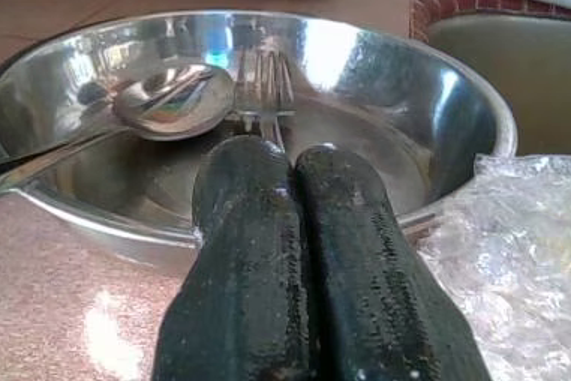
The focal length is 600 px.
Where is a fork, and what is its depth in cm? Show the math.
Pixel: (264, 96)
Opposite edges: (236, 97), (293, 101)
Apparent size = sqrt((293 - 236)^2 + (101 - 97)^2) = 57 px
True size: about 2.2 cm
Distance from the camera = focal length * true size / apparent size = 600 * 2.2 / 57 = 23.2 cm
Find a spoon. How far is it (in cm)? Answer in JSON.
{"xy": [177, 104], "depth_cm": 21.8}
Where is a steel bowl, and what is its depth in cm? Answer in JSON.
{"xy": [384, 96], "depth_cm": 23.5}
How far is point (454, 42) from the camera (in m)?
0.421
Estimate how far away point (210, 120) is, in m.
0.215
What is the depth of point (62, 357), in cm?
14.0
